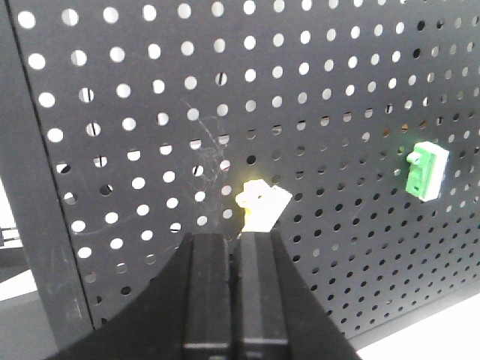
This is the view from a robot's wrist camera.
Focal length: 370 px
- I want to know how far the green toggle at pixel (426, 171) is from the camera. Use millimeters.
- Roughly 246mm from the viewpoint.
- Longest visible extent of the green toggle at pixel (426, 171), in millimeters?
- 38mm end to end.
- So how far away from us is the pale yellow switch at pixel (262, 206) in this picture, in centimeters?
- The depth is 20.8cm.
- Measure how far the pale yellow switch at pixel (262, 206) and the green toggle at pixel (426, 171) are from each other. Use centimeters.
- ~11.9cm
